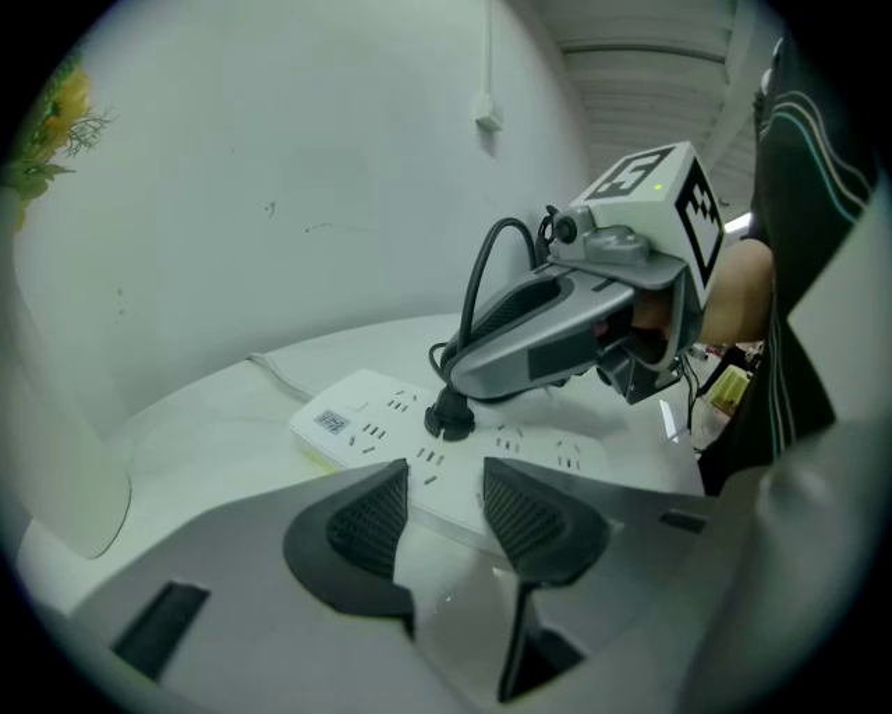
true width of the black plug ... 2.5 cm.
range to the power strip ... 11.5 cm.
depth at the black plug ... 11.0 cm.
